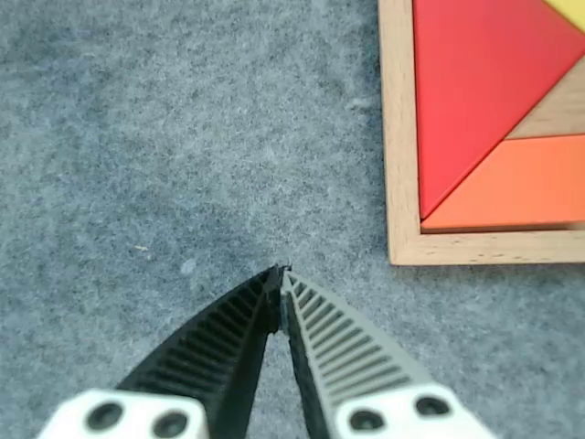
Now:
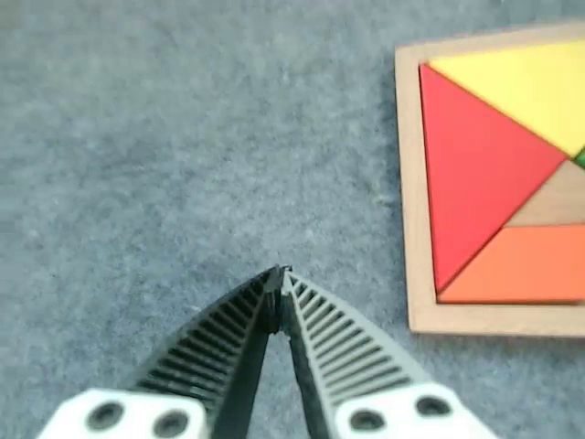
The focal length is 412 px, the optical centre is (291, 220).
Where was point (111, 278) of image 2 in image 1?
[30, 216]
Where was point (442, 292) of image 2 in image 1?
[428, 219]
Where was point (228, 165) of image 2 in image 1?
[155, 60]
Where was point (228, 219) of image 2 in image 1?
[164, 137]
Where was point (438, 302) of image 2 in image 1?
[422, 231]
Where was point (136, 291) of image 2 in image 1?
[66, 230]
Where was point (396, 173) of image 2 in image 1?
[374, 67]
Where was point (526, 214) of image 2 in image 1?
[532, 122]
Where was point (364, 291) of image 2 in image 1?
[337, 218]
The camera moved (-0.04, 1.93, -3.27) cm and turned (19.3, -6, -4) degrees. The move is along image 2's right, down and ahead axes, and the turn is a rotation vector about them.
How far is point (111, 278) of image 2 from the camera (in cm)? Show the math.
In image 1: (30, 216)
Lens distortion: small
Corrected for the turn = (30, 216) rotated by (-19.3, 6, 4) degrees = (73, 339)
Disparity in y = 339 - 278 = 61 px
Pixels from centre = 339 - 220 = 119 px
Depth = (focal length × move down - pixels from centre × move ahead) / disparity = (412 × 1.93 - 119 × (-3.27)) / 61 = (795.16 - (-389.13)) / 61 = 1184.29 / 61 = 19.4 cm
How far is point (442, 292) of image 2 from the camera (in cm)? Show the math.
In image 1: (428, 219)
Lens distortion: small
Corrected for the turn = (428, 219) rotated by (-19.3, 6, 4) degrees = (483, 379)
Disparity in y = 379 - 292 = 87 px
Pixels from centre = 379 - 220 = 159 px
Depth = (focal length × move down - pixels from centre × move ahead) / disparity = (412 × 1.93 - 159 × (-3.27)) / 87 = (795.16 - (-519.93)) / 87 = 1315.09 / 87 = 15.1 cm
